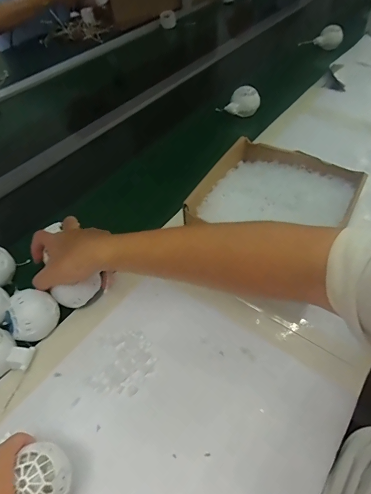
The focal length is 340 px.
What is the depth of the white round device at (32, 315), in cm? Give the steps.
Endpoints: (6, 315), (60, 315)
Physical size ~ 6.7 cm
Size in pixels = 60 - 6 = 54 px
Distance from the camera = focal length * physical size / size in pixels = 340 * 6.7 / 54 = 42.2 cm
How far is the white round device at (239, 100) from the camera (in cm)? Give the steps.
Endpoints: (215, 108), (258, 108)
Physical size ~ 9.7 cm
Size in pixels = 258 - 215 = 43 px
Distance from the camera = focal length * physical size / size in pixels = 340 * 9.7 / 43 = 76.7 cm
